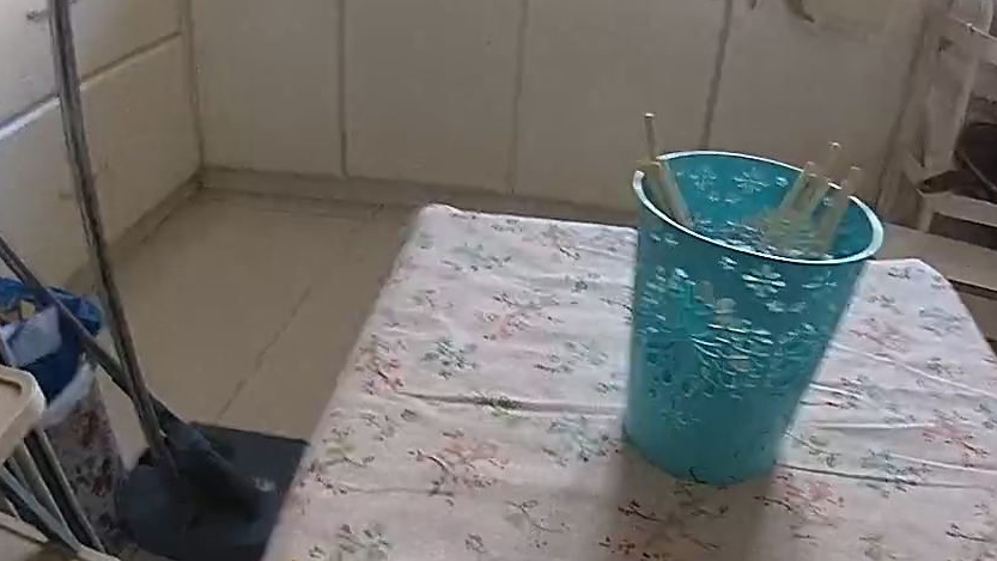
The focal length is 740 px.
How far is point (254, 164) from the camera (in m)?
1.508
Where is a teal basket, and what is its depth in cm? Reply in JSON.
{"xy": [734, 327], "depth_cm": 35.7}
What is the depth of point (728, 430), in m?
0.403
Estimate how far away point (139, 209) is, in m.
1.322
